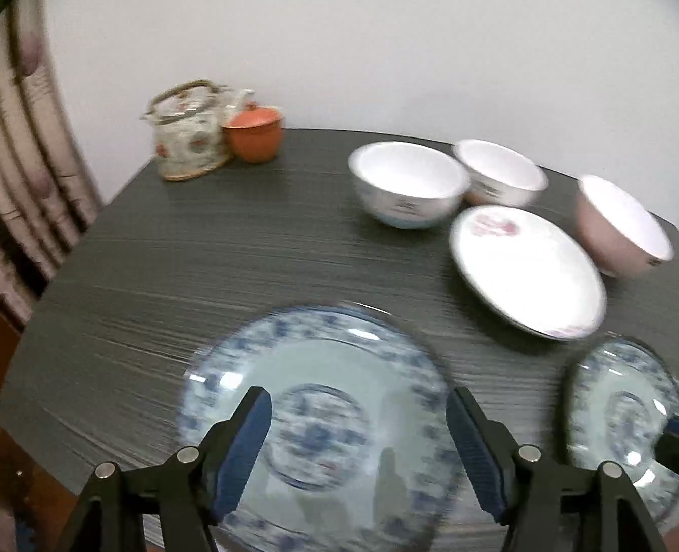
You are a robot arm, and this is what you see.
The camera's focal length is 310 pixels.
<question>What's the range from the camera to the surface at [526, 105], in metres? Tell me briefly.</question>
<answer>From the viewpoint of this photo, the surface at [526, 105] is 0.40 metres away.</answer>
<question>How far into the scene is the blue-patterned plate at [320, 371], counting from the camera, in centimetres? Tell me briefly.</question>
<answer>The blue-patterned plate at [320, 371] sits 21 centimetres from the camera.</answer>
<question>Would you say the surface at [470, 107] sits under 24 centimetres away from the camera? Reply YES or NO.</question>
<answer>NO</answer>
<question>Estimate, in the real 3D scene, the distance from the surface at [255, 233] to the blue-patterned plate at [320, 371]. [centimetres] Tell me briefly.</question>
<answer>The surface at [255, 233] and the blue-patterned plate at [320, 371] are 18 centimetres apart.</answer>
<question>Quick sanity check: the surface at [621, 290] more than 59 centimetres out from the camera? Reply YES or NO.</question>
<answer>NO</answer>
